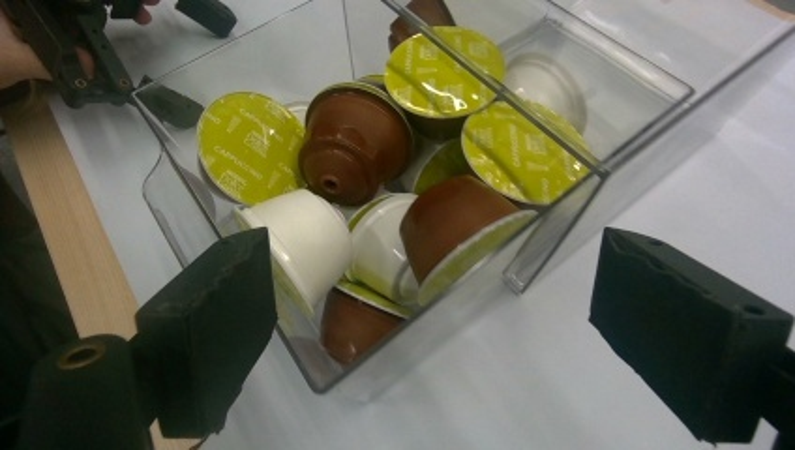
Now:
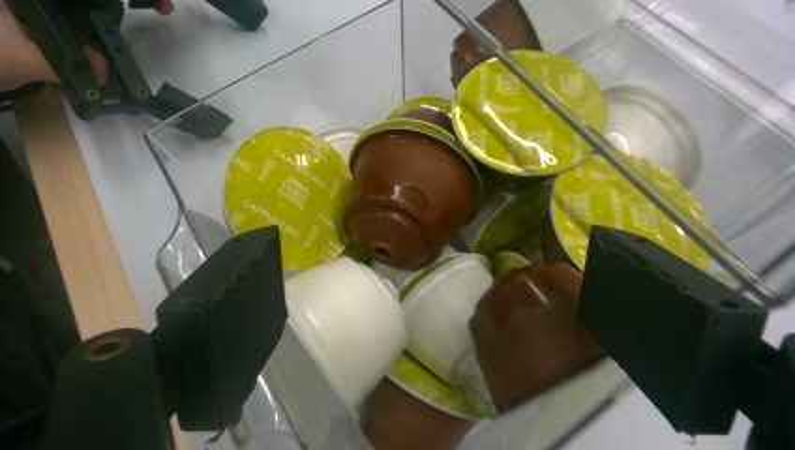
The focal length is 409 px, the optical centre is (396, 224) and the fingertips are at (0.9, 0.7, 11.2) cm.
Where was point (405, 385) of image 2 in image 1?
[354, 293]
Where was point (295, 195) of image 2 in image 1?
[258, 146]
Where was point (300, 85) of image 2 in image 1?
[262, 69]
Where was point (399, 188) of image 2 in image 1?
[341, 130]
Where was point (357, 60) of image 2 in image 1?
[309, 44]
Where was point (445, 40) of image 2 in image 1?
[383, 27]
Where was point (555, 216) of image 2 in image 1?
[465, 145]
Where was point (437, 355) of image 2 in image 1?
[381, 273]
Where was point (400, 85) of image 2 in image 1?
[349, 69]
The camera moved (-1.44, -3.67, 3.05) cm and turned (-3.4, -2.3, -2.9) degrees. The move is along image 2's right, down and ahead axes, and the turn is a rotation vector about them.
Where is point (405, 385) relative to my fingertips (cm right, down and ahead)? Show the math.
Same point in image 1: (354, 293)
Lens distortion: small
Without the rotation = (354, 293) rotated by (3.4, 2.3, 2.9) degrees = (368, 266)
Shift in y = 266 - 385 = -119 px
Pixels from centre = 266 - 224 = 42 px
Depth = (focal length · move down - pixels from centre · move ahead) / shift = (409 · (-3.67) - 42 · 3.05) / (-119) = (-1501.03 - 128.1) / (-119) = -1629.13 / (-119) = 13.7 cm
Right of the camera = (x - centre x) · depth / focal length = (405 - 396) · 13.7 / 409 = 0.3 cm
Down from the camera = (y - centre y) · depth / focal length = (385 - 224) · 13.7 / 409 = 5.4 cm
Offset = (right, down, depth) - fingertips = (0.3, 5.4, 13.7) - (0.9, 0.7, 11.2) = (-0.6, 4.7, 2.5) cm
Would the fingertips close on that exact spot? no
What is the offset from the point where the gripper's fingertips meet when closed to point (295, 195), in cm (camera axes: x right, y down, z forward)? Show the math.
Same point in image 1: (258, 146)
Lens distortion: small
Without the rotation = (258, 146) rotated by (3.4, 2.3, 2.9) degrees = (279, 115)
Shift in y = 115 - 195 = -80 px
Pixels from centre = 115 - 224 = -109 px
Depth = (focal length · move down - pixels from centre · move ahead) / shift = (409 · (-3.67) - (-109) · 3.05) / (-80) = (-1501.03 - (-332.45)) / (-80) = -1168.58 / (-80) = 14.6 cm
Right of the camera = (x - centre x) · depth / focal length = (295 - 396) · 14.6 / 409 = -3.6 cm
Down from the camera = (y - centre y) · depth / focal length = (195 - 224) · 14.6 / 409 = -1.0 cm
Offset = (right, down, depth) - fingertips = (-3.6, -1.0, 14.6) - (0.9, 0.7, 11.2) = (-4.5, -1.7, 3.4) cm
Would the fingertips close on that exact spot? no
